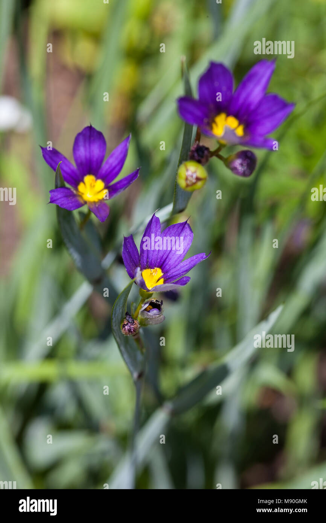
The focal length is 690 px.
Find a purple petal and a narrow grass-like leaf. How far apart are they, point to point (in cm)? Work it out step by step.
Purple petal: pixel (251, 89), depth ≈ 11.2 cm
Narrow grass-like leaf: pixel (183, 152), depth ≈ 10.5 cm
Gap across the image ≈ 1.6 cm
Depth gap = 11.2 − 10.5 = 0.7 cm
Total distance = √(gap across the image² + depth gap²) = √(1.6² + 0.7²) = 1.7 cm
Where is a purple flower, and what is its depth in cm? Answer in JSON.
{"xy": [236, 107], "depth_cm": 11.4}
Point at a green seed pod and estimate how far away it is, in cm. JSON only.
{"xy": [191, 175], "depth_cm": 10.1}
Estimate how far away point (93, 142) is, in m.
0.11
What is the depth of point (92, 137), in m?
0.11
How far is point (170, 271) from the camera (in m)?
0.10
